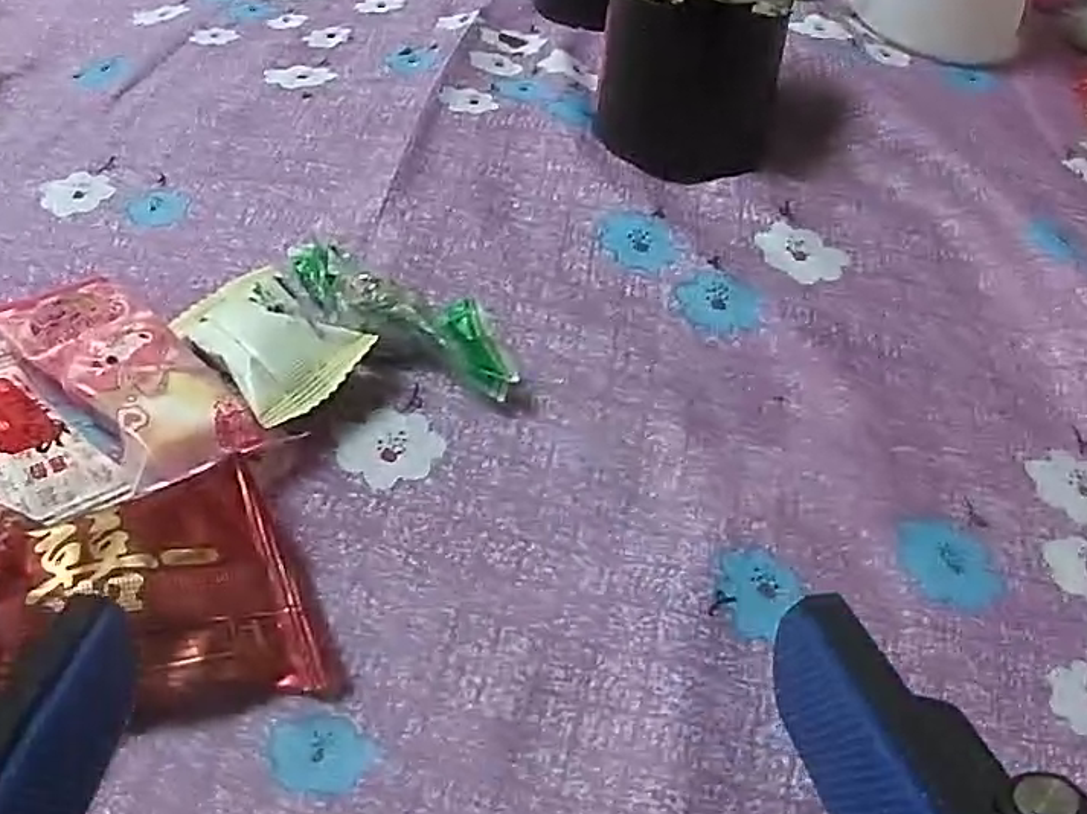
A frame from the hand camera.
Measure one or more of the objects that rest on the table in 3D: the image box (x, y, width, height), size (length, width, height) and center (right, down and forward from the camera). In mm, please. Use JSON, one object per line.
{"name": "green candy wrapper", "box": [287, 242, 234, 162], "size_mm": [69, 17, 18], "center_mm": [-37, -20, 226]}

